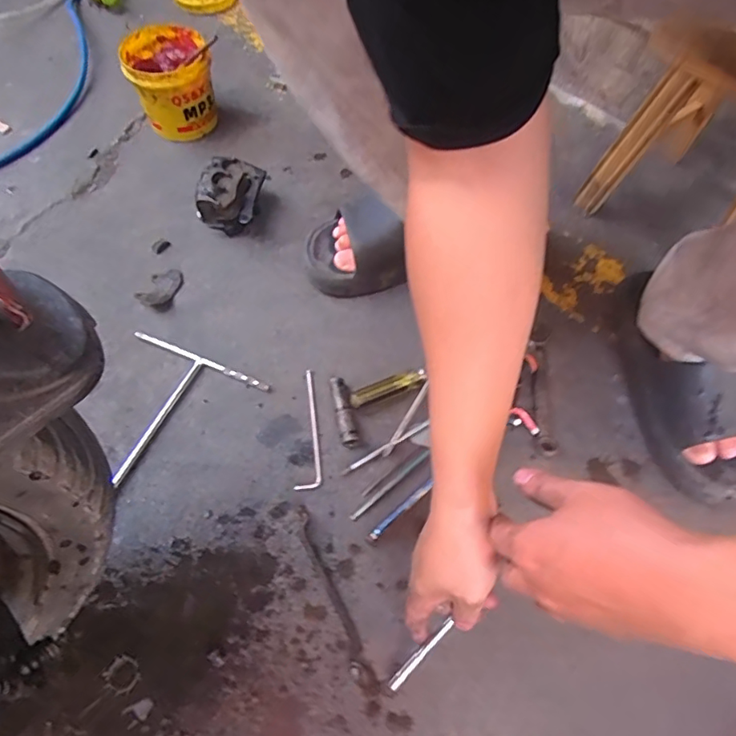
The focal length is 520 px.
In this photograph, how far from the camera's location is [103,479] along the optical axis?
34.4cm

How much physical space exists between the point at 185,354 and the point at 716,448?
580 millimetres

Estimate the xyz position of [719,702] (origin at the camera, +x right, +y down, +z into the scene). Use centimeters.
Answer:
(30.4, 28.9, 45.4)

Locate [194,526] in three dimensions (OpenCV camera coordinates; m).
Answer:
(-0.173, 0.158, 0.525)

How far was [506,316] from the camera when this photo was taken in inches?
14.32

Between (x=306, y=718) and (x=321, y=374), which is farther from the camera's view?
(x=321, y=374)

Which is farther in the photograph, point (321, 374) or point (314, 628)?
point (321, 374)

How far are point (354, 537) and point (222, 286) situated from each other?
0.356 metres

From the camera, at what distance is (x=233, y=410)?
1.915ft

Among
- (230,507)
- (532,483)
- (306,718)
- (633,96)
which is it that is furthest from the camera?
(633,96)

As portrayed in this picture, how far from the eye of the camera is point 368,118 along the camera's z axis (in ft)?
1.472

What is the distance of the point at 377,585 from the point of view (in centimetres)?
49.8

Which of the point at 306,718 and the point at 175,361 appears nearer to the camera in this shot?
the point at 306,718

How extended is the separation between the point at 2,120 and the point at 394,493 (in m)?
0.833

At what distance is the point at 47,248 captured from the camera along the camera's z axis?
27.45 inches

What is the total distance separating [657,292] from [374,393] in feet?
1.043

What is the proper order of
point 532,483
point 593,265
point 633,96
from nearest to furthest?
point 532,483
point 593,265
point 633,96

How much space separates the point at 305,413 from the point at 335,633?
22.5cm

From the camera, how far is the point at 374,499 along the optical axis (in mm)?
538

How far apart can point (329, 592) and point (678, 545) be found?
0.337 metres

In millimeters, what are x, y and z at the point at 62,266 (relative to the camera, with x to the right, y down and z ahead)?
(-394, -131, 676)

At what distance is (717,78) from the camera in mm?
554

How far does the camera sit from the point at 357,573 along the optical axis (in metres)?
0.504
